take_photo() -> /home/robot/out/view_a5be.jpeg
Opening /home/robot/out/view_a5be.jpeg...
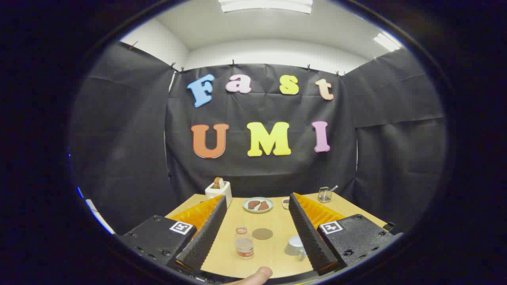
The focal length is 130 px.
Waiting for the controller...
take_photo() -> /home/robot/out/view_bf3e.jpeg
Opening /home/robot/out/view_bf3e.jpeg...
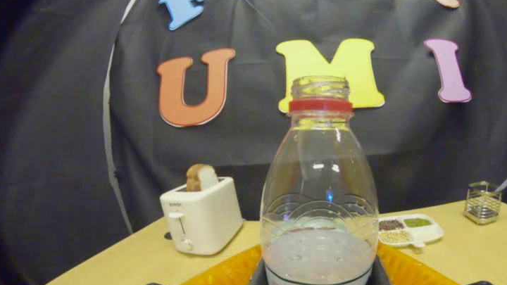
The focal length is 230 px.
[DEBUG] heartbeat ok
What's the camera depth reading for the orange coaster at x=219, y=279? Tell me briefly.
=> Looks like 0.10 meters.
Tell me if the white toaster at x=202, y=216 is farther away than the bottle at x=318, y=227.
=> Yes.
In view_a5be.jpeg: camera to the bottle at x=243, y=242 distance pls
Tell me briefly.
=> About 0.27 meters from the camera.
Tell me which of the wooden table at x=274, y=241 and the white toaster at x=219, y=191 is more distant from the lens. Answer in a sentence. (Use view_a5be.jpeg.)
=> That's the white toaster.
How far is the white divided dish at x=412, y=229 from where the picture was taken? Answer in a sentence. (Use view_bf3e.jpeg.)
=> The white divided dish at x=412, y=229 sits about 0.39 meters away.
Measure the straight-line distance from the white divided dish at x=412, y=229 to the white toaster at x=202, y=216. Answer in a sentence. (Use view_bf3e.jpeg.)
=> They're about 0.47 meters apart.
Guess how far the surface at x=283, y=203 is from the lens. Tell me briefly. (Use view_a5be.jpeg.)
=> Close to 0.77 meters.
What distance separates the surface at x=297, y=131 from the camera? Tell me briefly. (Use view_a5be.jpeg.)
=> 1.04 meters or so.
